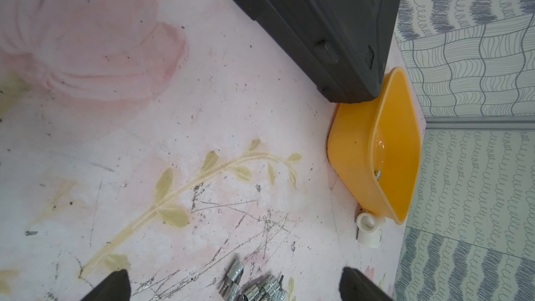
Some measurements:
Distance from the claw tips to the black case seen at <324, 5> is estimated at 20.2 cm.
